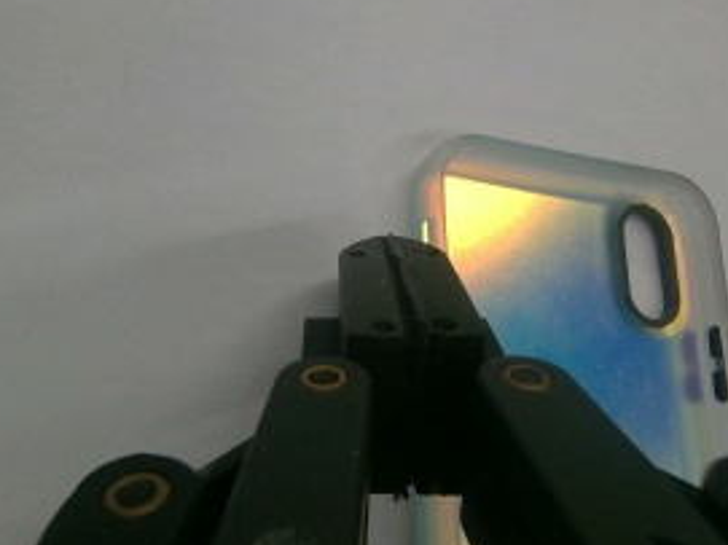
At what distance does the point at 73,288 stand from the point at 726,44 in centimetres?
19.4

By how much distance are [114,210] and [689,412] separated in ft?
0.405

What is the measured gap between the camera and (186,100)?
0.114 metres

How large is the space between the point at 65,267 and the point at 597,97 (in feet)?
0.441

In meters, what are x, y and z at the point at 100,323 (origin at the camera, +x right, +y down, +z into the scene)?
(-0.045, 0.009, 0.098)

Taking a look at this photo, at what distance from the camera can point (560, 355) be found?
118 mm

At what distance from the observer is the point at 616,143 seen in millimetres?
154

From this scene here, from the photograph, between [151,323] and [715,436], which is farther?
[715,436]

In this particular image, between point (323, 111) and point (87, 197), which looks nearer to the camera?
point (87, 197)

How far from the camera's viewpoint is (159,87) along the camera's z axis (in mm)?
113

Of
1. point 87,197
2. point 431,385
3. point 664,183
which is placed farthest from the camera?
point 664,183

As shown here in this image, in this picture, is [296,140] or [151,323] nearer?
[151,323]

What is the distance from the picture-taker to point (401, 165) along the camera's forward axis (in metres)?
0.129

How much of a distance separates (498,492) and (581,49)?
131 millimetres

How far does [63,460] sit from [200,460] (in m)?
0.022

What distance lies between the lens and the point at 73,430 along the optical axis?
0.092 meters

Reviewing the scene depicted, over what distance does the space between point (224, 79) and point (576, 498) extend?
10.0 cm

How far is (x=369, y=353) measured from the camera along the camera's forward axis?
81mm

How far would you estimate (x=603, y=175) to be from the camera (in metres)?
0.149

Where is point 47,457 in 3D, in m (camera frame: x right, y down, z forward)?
(-0.051, 0.030, 0.089)

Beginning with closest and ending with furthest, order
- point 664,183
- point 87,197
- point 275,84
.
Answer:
point 87,197
point 275,84
point 664,183

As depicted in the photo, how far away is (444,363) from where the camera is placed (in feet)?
0.265

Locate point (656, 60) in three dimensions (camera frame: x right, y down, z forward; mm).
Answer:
(82, -60, 169)
